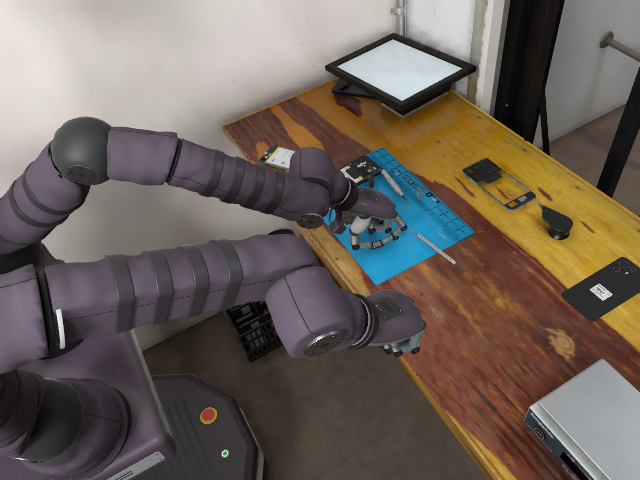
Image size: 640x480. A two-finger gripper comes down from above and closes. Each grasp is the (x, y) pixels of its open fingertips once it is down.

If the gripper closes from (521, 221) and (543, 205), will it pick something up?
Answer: No

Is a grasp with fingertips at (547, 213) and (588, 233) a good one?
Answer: No

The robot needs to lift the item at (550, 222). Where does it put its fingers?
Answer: [[534, 219], [574, 233]]

